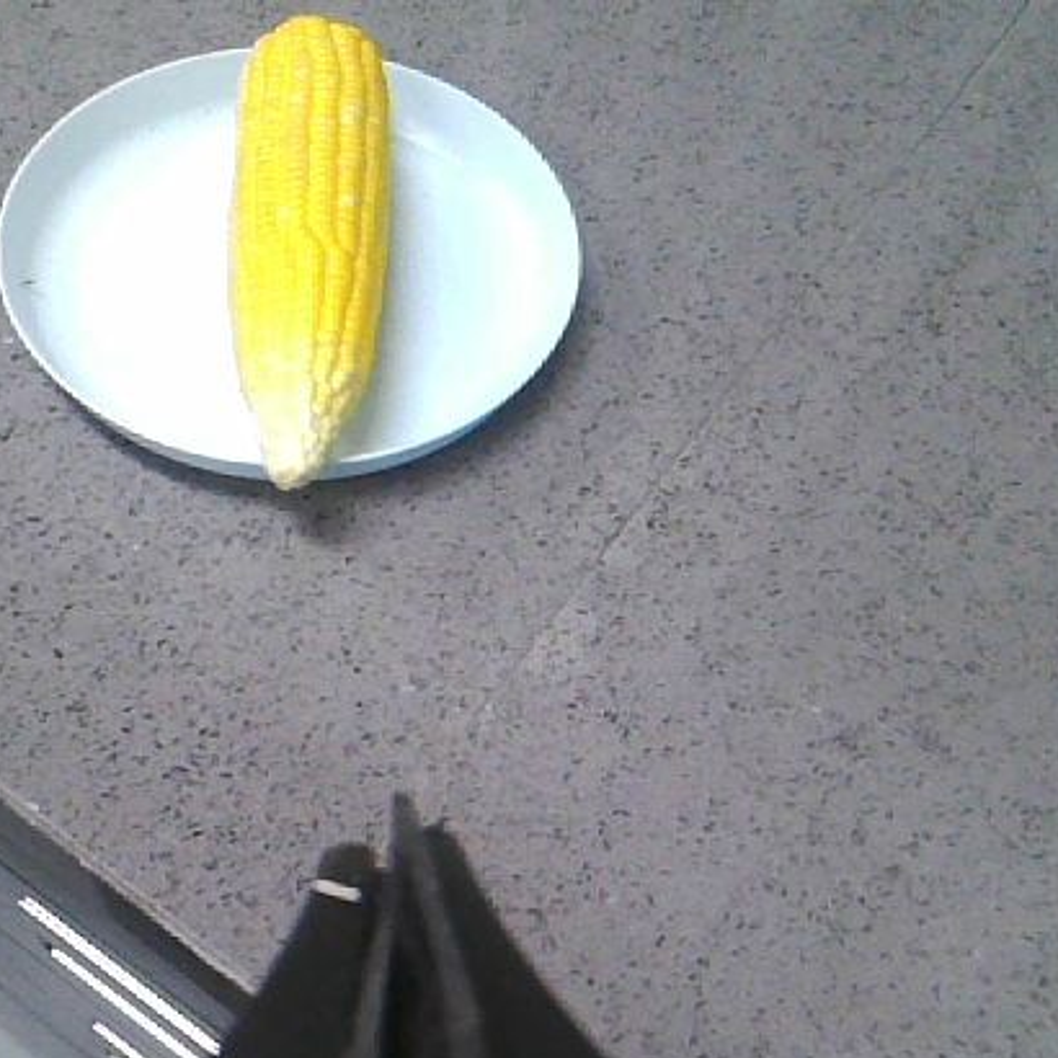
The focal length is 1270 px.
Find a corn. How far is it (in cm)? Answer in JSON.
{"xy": [310, 181], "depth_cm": 37.2}
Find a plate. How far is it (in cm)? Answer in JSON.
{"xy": [119, 194], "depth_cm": 43.1}
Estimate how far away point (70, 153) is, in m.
0.425
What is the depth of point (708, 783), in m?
0.336
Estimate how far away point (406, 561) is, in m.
0.366
